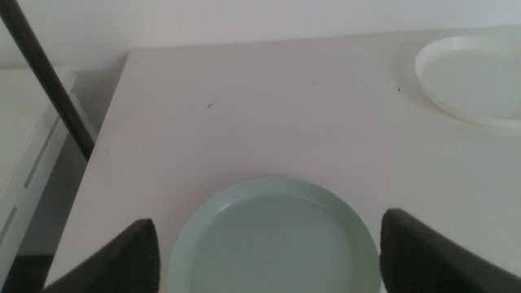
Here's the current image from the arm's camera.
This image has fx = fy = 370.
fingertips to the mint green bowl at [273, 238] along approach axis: 20.5 centimeters
